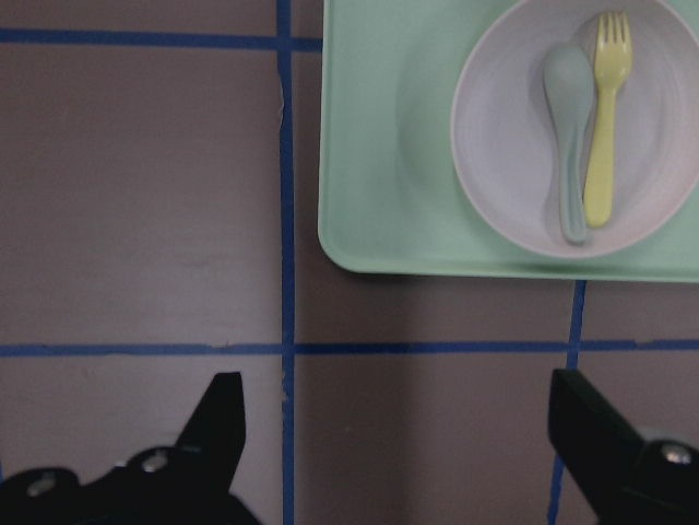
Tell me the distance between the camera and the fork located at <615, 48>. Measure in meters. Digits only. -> 0.363
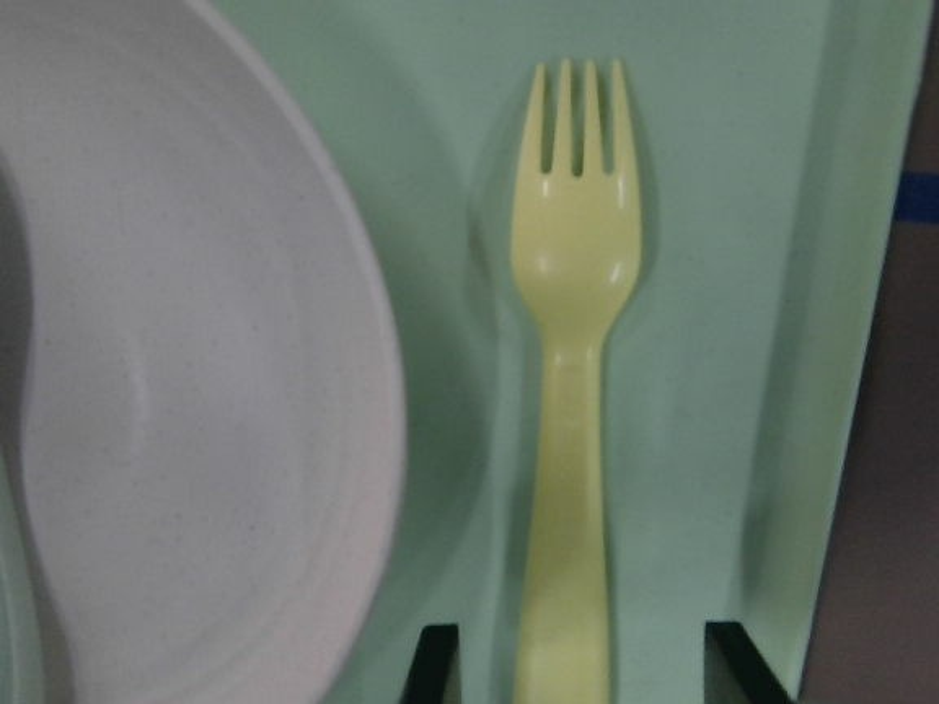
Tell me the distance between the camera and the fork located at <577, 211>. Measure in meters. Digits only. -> 0.157
